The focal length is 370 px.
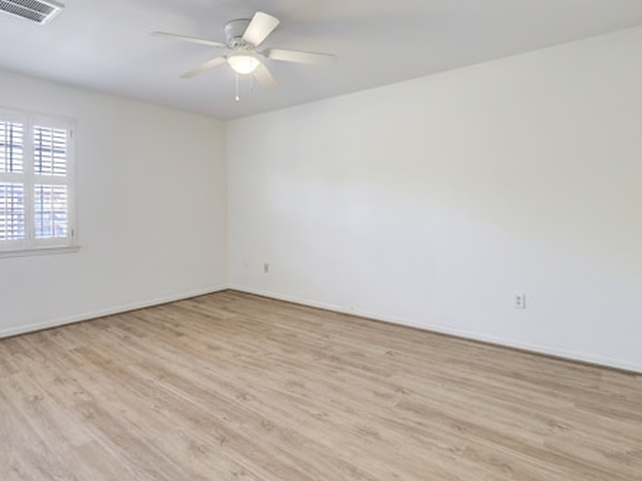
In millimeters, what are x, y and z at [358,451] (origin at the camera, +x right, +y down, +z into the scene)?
(173, 1068, 1952)

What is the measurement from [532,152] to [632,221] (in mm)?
851

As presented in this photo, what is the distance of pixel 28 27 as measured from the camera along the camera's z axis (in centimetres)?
237

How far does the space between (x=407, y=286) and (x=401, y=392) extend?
5.07 ft

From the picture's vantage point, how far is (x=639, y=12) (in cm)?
267

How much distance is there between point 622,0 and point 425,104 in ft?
5.06

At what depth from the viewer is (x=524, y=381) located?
9.30ft

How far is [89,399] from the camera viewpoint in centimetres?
229

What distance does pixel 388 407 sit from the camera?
240 cm

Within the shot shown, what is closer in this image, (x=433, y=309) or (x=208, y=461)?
(x=208, y=461)

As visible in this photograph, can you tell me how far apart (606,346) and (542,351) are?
0.42 m

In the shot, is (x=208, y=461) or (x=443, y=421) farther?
(x=443, y=421)

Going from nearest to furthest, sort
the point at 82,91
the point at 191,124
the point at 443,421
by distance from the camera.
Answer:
the point at 443,421 < the point at 82,91 < the point at 191,124

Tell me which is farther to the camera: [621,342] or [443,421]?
[621,342]

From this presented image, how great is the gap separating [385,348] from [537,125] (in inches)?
89.7

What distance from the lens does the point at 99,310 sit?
4.01 metres

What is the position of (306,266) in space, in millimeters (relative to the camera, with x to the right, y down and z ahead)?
(-217, 324, 4752)

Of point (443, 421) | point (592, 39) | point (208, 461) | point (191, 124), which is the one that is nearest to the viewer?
point (208, 461)

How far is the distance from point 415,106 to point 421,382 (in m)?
2.61

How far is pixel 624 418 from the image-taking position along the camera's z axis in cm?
240

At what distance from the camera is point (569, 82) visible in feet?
10.2

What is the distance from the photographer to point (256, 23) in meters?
2.10

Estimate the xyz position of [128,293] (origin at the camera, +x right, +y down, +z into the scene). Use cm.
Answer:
(-236, 64, 429)
